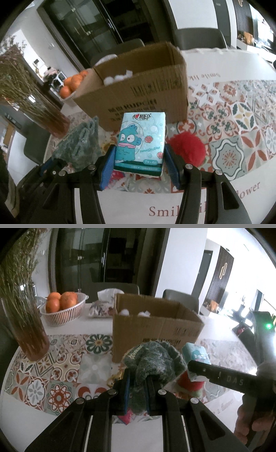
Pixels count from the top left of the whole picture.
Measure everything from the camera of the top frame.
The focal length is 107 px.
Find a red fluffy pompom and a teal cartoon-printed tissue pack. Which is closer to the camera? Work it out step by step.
Red fluffy pompom: at (188, 148), depth ≈ 15.3 cm
Teal cartoon-printed tissue pack: at (140, 145), depth ≈ 10.6 cm
Comparison: 10.6 < 15.3
Answer: teal cartoon-printed tissue pack
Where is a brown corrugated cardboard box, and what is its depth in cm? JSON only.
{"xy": [138, 93], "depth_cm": 17.7}
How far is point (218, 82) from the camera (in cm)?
26.9
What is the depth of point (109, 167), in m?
0.087
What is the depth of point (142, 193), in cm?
18.8
